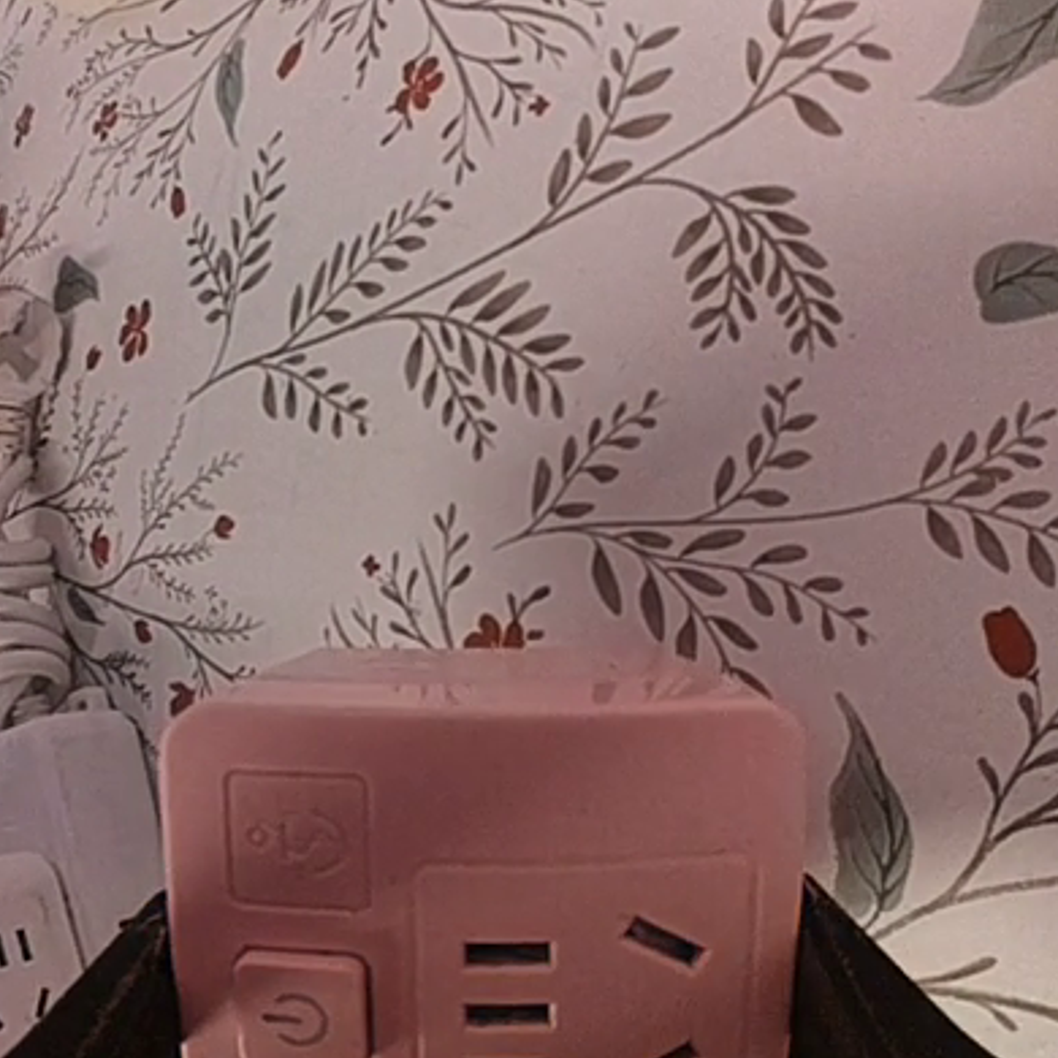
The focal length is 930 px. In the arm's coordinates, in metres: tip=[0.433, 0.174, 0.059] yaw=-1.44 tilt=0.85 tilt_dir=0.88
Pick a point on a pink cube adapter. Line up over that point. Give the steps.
Pink cube adapter: at (484, 902)
Going straight down, the gripper lands at: (486, 935)
Gap right in the picture ≈ 0.011 m
Gap up in the picture ≈ 0.011 m
Picture right, in the arm's axes = (cos(yaw), sin(yaw)) = (cos(-1.44), sin(-1.44)) = (0.130, -0.991)
Picture up, in the arm's axes = (-sin(yaw), cos(yaw)) = (0.991, 0.130)
Move = gap right × picture right + gap up × picture up = 0.011 × (0.130, -0.991) + 0.011 × (0.991, 0.130) = (0.012, -0.009) m
New position = tip + move = (0.433, 0.174) + (0.012, -0.009) = (0.445, 0.165) m
Length of the move = √(0.012² + (-0.009)²) = 0.015 m
Lined up before moving (within 0.02 m)? 0.015 < 0.02, so yes
